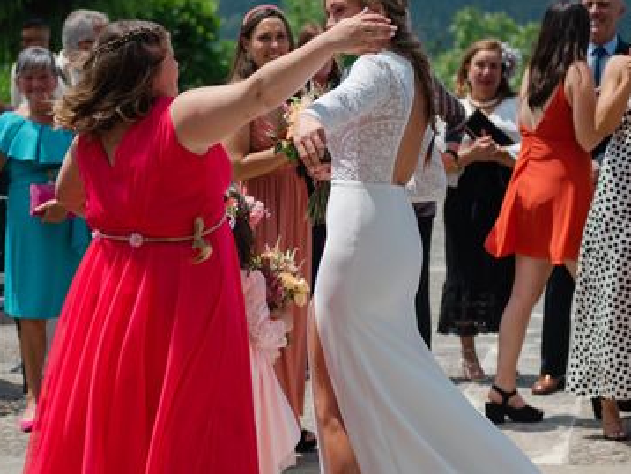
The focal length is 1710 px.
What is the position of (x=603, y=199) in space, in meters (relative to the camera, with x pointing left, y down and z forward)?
(-1.43, -0.18, 8.53)

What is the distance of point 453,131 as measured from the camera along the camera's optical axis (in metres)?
9.98

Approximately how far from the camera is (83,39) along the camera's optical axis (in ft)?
31.6

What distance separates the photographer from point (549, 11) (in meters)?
8.64

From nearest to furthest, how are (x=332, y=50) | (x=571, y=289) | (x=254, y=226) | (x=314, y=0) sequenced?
(x=332, y=50) < (x=254, y=226) < (x=571, y=289) < (x=314, y=0)

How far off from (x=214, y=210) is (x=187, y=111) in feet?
1.33

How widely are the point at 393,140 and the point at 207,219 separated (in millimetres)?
683

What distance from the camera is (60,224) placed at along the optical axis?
29.4 ft

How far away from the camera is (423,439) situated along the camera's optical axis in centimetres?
570

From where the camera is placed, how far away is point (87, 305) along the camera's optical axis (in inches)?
215

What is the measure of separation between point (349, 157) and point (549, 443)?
3137mm

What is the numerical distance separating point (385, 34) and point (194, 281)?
3.36ft

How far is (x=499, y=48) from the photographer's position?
35.1ft

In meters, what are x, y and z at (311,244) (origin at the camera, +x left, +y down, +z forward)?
(0.02, 0.03, 8.27)

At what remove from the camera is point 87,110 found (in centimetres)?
536

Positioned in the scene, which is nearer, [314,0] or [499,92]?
[499,92]

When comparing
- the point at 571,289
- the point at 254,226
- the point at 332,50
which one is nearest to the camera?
the point at 332,50

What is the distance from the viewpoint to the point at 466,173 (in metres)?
10.5

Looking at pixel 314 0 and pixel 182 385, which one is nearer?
pixel 182 385

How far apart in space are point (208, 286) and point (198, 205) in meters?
0.26

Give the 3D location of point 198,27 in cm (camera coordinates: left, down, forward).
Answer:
(222, -398, 3228)

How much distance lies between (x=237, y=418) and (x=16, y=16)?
27518 millimetres

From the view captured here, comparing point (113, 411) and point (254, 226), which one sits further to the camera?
point (254, 226)
